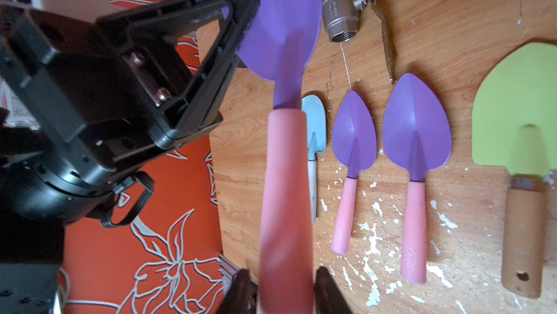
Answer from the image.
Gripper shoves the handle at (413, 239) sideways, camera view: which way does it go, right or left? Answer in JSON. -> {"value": "right"}
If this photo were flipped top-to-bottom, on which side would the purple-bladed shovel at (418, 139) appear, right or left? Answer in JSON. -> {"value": "right"}
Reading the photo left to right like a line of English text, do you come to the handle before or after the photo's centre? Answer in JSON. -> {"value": "after"}
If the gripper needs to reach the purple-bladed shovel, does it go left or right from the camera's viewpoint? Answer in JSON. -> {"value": "right"}
